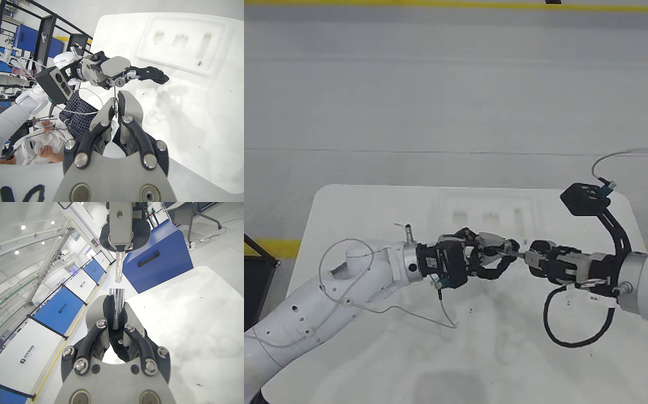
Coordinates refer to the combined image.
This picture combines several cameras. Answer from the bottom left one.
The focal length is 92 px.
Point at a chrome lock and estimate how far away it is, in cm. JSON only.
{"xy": [116, 301], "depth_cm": 10.7}
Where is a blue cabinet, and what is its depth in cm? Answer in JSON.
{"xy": [158, 258], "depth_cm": 54.6}
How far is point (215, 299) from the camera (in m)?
0.314
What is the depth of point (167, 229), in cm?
59.4
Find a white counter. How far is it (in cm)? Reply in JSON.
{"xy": [191, 320], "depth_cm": 32.6}
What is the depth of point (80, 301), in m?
3.649
